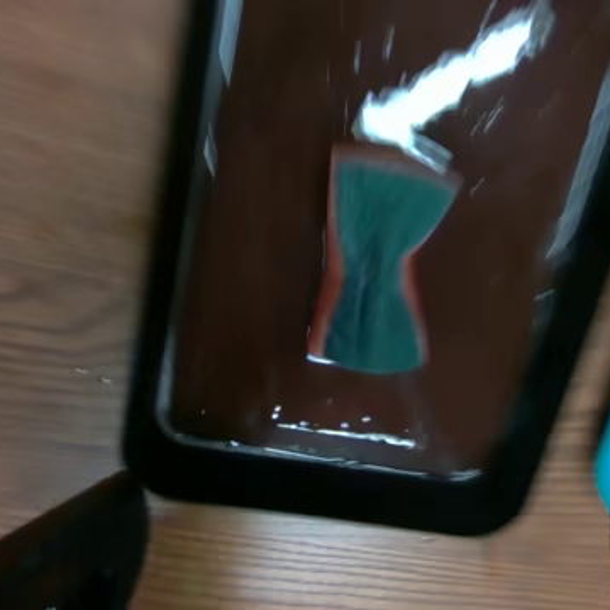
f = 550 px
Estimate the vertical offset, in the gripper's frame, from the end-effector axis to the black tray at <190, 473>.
Down by 4.3 in.
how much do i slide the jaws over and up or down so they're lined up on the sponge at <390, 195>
Right by 0.1 in, up by 0.5 in.
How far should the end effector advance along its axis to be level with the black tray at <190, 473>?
4.9 in.
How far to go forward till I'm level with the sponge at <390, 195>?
6.3 in.
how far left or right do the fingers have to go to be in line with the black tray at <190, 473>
Left by 3.5 in.
